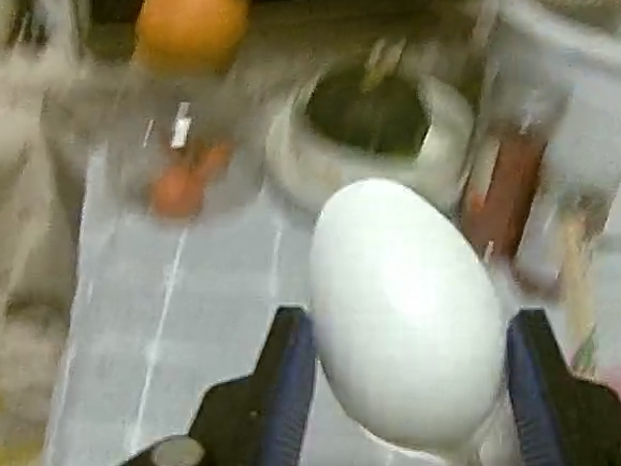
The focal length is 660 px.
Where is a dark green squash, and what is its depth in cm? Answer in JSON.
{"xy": [357, 107], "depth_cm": 50.4}
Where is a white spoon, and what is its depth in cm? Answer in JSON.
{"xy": [404, 301], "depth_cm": 10.8}
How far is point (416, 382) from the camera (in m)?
0.10
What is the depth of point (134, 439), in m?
0.32
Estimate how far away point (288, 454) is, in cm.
9.5
